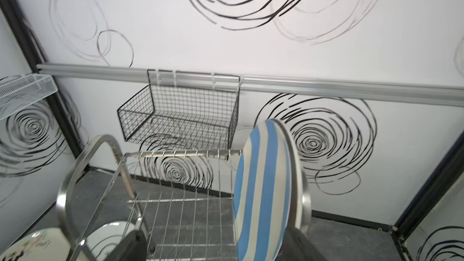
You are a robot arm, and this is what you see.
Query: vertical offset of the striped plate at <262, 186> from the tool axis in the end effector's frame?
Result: 11.7 centimetres down
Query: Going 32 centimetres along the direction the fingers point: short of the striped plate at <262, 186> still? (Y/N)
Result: N
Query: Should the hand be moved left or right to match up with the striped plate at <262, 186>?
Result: Right
